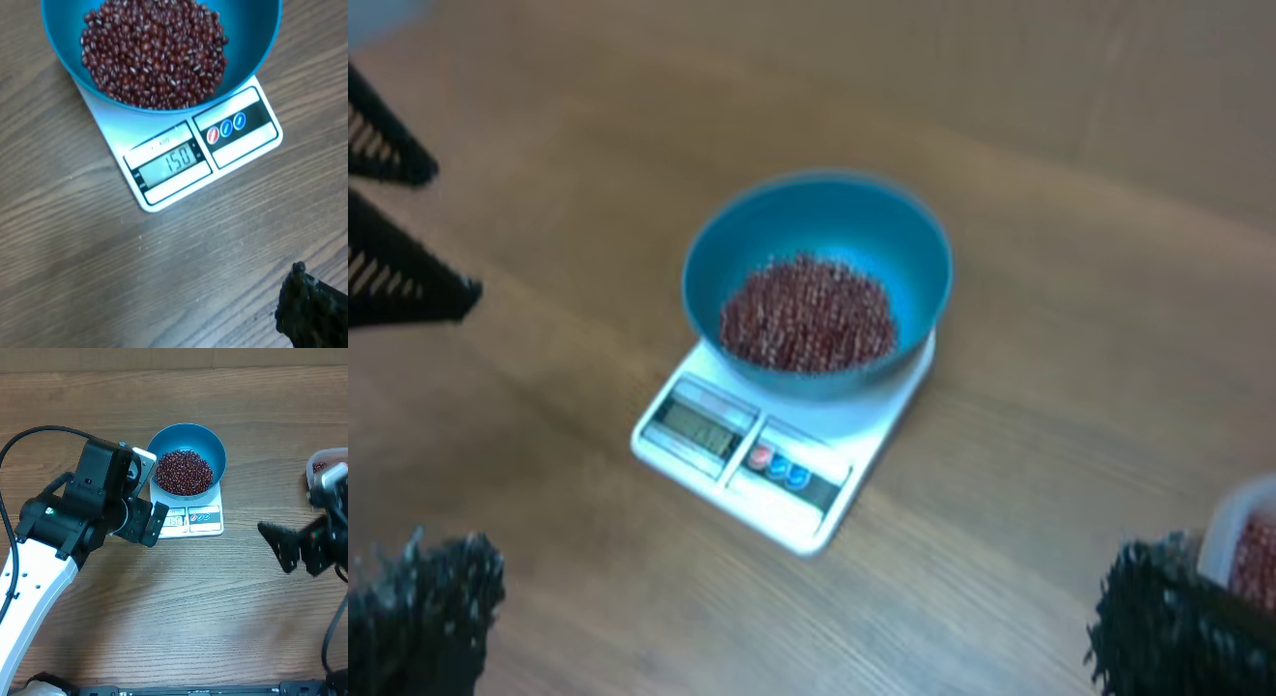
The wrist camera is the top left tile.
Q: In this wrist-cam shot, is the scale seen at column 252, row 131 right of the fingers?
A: Yes.
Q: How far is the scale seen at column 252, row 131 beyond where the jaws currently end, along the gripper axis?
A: Around 21.2 centimeters.
